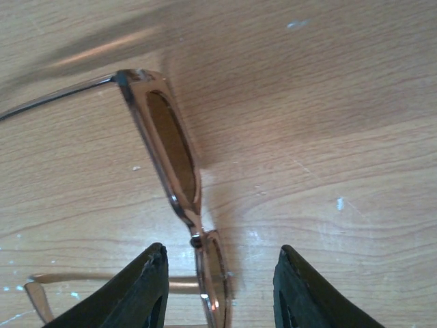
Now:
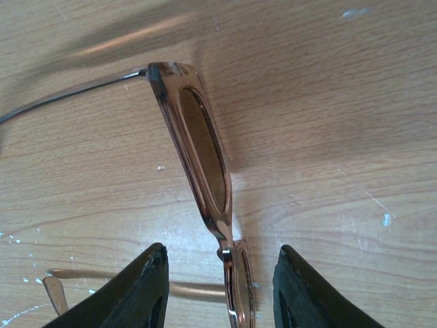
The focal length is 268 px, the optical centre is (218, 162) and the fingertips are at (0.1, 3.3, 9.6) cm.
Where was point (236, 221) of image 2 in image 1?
[207, 214]
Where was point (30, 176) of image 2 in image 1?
[9, 183]
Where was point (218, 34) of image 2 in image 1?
[182, 44]
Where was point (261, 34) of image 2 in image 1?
[220, 43]
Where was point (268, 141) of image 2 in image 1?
[231, 138]
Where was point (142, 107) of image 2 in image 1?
[116, 112]
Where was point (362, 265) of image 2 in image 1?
[322, 247]
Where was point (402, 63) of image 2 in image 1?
[340, 66]
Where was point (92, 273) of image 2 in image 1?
[74, 276]
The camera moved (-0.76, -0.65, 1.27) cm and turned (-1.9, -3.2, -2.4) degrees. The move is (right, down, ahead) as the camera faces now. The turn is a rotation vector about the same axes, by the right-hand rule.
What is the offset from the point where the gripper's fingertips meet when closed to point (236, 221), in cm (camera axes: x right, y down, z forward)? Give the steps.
Match in image 1: (207, 214)
Lens distortion: small
Without the rotation = (207, 214) rotated by (1.9, 3.2, 2.4) degrees = (220, 205)
Parallax in x = 220 − 236 = -16 px
Pixels from centre = 220 − 218 = 2 px
Depth = (focal length × move right − pixels from centre × move ahead) ÷ parallax = (268 × (-0.76) − 2 × 1.27) ÷ (-16) = (-203.68 − 2.54) ÷ (-16) = -206.22 ÷ (-16) = 12.9 cm
Right of the camera = (x − centre x) × depth ÷ focal length = (236 − 218) × 12.9 ÷ 268 = 0.9 cm
Down from the camera = (y − centre y) × depth ÷ focal length = (221 − 162) × 12.9 ÷ 268 = 2.8 cm
From the fingertips = (right, down, depth) − fingertips = (0.9, 2.8, 12.9) − (0.1, 3.3, 9.6) = (0.8, -0.5, 3.3) cm
Between the fingers? no
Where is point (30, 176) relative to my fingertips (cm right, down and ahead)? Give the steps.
Match in image 1: (9, 183)
Lens distortion: small
Without the rotation = (9, 183) rotated by (1.9, 3.2, 2.4) degrees = (32, 165)
Parallax in y = 165 − 176 = -11 px
Pixels from centre = 165 − 162 = 3 px
Depth = (focal length × move down − pixels from centre × move ahead) ÷ parallax = (268 × (-0.65) − 3 × 1.27) ÷ (-11) = (-174.2 − 3.81) ÷ (-11) = -178.01 ÷ (-11) = 16.2 cm
Right of the camera = (x − centre x) × depth ÷ focal length = (30 − 218) × 16.2 ÷ 268 = -11.4 cm
Down from the camera = (y − centre y) × depth ÷ focal length = (176 − 162) × 16.2 ÷ 268 = 0.8 cm
From the fingertips = (right, down, depth) − fingertips = (-11.4, 0.8, 16.2) − (0.1, 3.3, 9.6) = (-11.5, -2.5, 6.6) cm
Between the fingers? no
